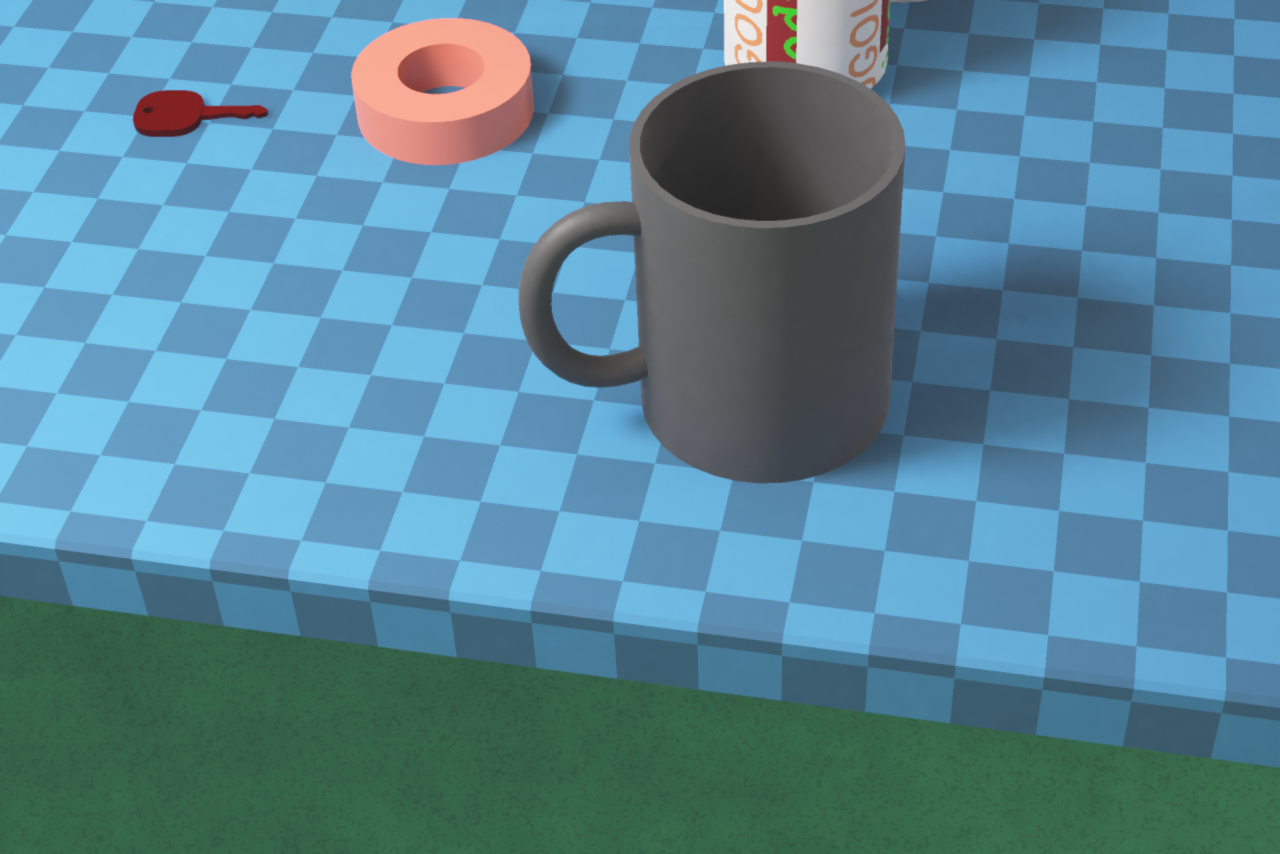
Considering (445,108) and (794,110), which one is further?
(445,108)

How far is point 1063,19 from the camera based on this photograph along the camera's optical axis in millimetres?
842

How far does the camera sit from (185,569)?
2.157 feet

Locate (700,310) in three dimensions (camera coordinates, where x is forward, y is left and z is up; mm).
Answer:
(628, -17, 33)

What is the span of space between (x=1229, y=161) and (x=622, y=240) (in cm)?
21.7

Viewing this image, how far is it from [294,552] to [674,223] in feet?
0.504

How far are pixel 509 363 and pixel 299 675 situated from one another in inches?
29.69

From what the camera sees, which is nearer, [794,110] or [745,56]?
[794,110]

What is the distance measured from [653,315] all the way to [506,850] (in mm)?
735

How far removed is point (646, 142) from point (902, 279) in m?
0.132

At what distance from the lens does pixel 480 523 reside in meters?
0.662

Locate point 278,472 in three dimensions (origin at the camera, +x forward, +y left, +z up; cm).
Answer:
(68.0, 11.2, -1.4)

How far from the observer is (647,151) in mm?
645

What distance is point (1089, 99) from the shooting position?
805 millimetres

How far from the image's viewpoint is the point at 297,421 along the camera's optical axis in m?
0.697

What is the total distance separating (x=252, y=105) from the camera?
2.677 ft

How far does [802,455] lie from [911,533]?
41 millimetres

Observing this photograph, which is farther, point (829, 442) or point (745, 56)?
point (745, 56)

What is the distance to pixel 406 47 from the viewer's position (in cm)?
81.1

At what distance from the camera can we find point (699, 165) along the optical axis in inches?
26.49

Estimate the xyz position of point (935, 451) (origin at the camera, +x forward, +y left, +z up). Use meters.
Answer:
(0.677, -0.091, -0.008)
